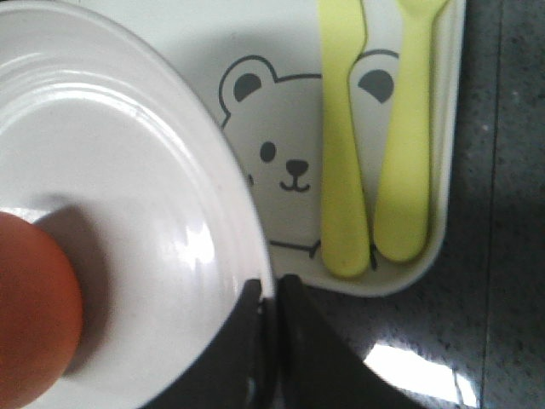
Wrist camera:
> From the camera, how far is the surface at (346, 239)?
Approx. 19.1cm.
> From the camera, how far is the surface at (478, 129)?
Approx. 18.2cm.
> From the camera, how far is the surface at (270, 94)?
Approx. 22.1cm.
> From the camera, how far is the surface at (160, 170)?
Approx. 14.6cm.
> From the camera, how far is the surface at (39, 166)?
Approx. 16.5cm.
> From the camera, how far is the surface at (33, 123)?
Approx. 16.5cm.
